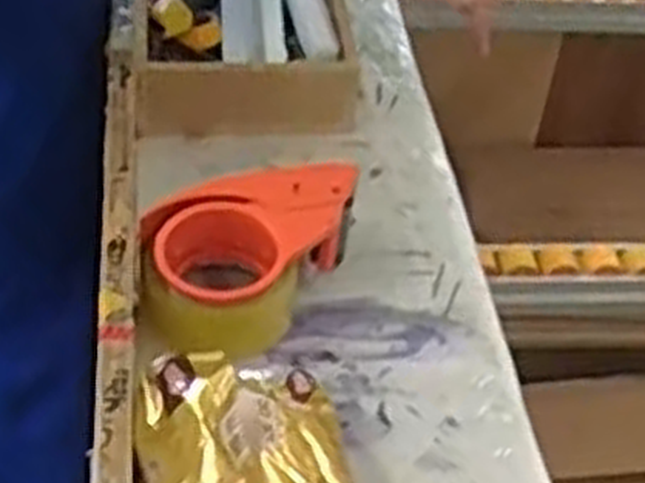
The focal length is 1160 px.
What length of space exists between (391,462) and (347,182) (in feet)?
0.60

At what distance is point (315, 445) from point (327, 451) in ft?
0.05

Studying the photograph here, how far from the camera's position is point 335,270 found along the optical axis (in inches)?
30.12

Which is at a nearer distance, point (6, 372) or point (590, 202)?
point (6, 372)

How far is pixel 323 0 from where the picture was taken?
91.5 centimetres

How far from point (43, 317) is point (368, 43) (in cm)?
33.5

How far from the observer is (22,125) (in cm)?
81.9

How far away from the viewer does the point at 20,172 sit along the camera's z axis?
828 millimetres

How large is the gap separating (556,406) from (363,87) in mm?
550

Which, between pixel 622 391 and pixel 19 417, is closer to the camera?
pixel 19 417

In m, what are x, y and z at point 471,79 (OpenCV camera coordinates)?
(0.193, -0.210, 1.545)

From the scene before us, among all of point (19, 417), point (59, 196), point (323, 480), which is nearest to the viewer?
point (323, 480)

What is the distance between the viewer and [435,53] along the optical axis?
152.6cm

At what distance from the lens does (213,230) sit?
2.364 ft

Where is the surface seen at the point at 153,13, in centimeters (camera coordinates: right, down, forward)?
(-12.5, -16.9, 86.6)

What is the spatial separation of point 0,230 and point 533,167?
93.8cm

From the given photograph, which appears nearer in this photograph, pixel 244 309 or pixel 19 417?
pixel 244 309

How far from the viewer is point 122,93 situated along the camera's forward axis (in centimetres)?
78.5

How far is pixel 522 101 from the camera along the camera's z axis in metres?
1.56

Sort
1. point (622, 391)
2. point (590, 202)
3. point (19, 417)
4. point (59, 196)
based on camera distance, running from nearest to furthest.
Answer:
point (59, 196), point (19, 417), point (622, 391), point (590, 202)

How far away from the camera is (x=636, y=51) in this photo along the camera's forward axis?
149.4cm

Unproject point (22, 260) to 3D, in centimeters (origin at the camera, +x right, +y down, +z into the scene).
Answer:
(-22.3, 1.4, 85.5)

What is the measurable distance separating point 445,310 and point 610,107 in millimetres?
872
